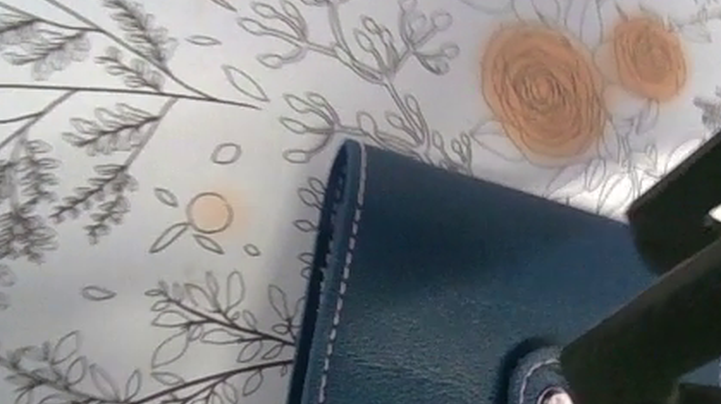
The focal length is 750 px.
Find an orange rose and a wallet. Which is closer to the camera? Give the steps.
Orange rose: pixel (537, 71), depth ≈ 20.0 cm
Wallet: pixel (467, 274), depth ≈ 15.6 cm
Compare the depths: 15.6 < 20.0
Closer: wallet
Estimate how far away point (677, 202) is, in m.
0.143
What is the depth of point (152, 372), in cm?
14.6
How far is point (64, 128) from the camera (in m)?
0.150
